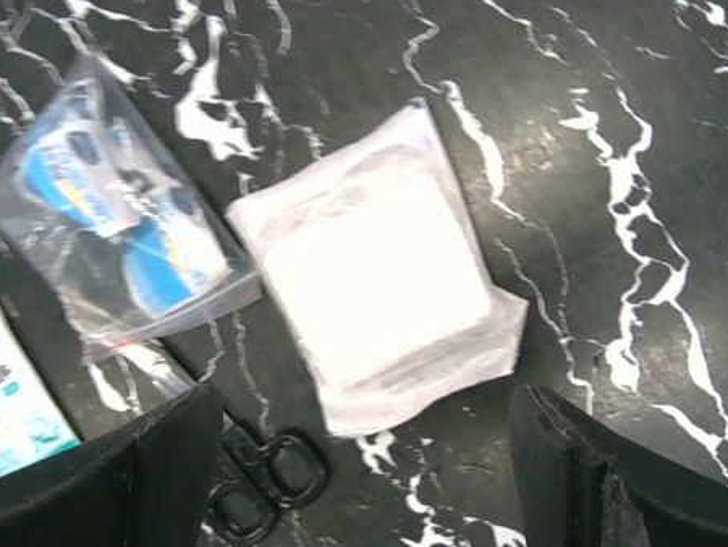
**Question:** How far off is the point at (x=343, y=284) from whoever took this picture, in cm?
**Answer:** 24.8

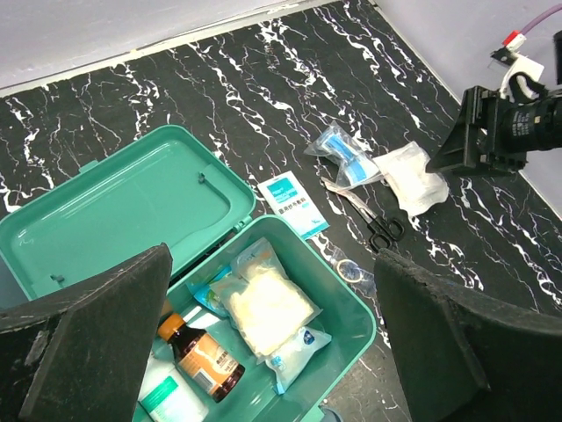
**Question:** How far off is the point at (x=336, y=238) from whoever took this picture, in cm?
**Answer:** 48.1

